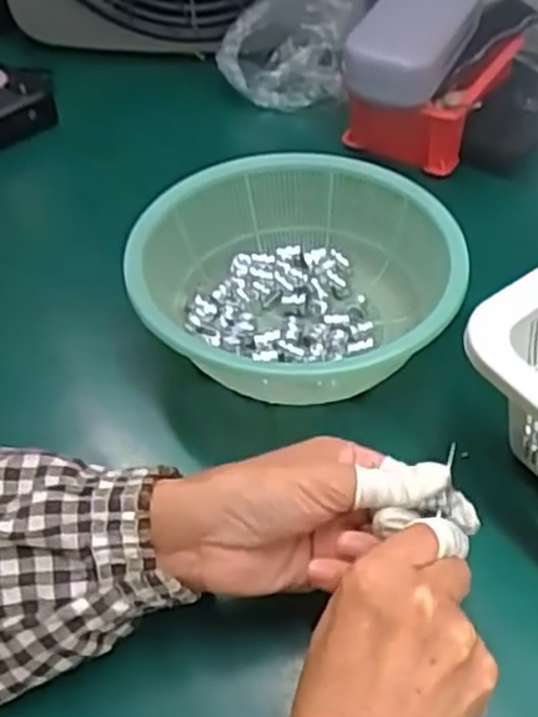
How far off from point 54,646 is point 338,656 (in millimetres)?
125

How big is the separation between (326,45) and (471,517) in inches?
18.71

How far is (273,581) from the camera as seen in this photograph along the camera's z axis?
341 millimetres

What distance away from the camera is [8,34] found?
0.799 meters

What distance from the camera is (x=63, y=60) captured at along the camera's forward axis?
776mm

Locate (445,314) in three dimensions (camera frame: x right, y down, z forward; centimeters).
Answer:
(9.4, -2.3, 42.2)

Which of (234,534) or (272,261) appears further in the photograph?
(272,261)

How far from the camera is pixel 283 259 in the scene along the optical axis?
54.3cm

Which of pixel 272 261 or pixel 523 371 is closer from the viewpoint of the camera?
pixel 523 371

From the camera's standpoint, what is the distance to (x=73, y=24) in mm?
772

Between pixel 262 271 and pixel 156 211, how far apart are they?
0.250 ft

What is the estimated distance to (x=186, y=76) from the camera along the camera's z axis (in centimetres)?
77.0

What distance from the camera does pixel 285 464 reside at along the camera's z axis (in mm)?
341

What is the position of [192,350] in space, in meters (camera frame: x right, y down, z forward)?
(-0.038, -0.003, 0.418)

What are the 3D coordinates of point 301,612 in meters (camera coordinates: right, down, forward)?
(0.015, 0.122, 0.373)

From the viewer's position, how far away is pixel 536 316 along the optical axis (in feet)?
1.286

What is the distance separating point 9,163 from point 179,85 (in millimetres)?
177

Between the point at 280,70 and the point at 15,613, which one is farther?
the point at 280,70

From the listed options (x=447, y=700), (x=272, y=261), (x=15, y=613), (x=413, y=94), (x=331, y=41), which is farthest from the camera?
(x=331, y=41)

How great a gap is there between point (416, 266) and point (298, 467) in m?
0.224

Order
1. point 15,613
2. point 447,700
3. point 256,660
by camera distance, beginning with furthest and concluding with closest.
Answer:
1. point 256,660
2. point 15,613
3. point 447,700

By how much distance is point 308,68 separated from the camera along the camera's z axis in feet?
2.313

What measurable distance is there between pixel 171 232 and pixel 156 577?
252 millimetres
